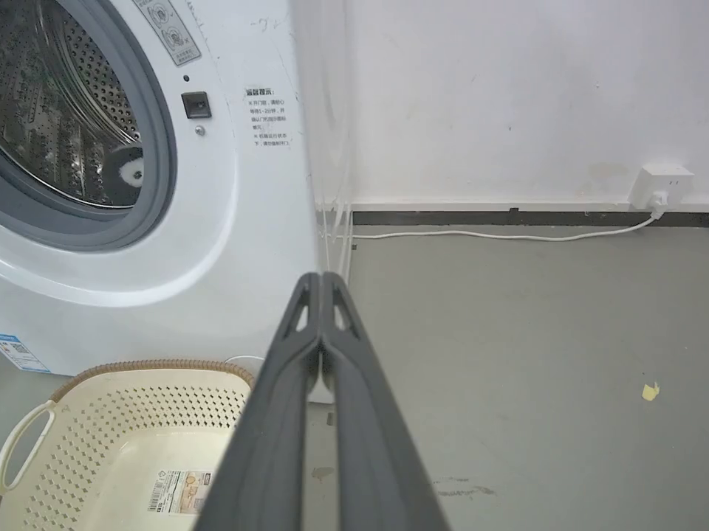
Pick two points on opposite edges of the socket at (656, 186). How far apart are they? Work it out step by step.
Actual span: about 11.8 cm
Opposite edges: (634, 186), (692, 187)
Span in the image = sqrt((692 - 634)^2 + (187 - 186)^2) = 58 px
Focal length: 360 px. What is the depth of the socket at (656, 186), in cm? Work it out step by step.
Distance = focal length * actual span / span in the image = 360 * 11.8 / 58 = 73.2 cm
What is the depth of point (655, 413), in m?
0.524
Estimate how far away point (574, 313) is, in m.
0.687
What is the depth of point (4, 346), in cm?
62.1
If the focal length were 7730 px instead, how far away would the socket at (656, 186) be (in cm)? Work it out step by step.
Distance = focal length * actual span / span in the image = 7730 * 11.8 / 58 = 1572.7 cm
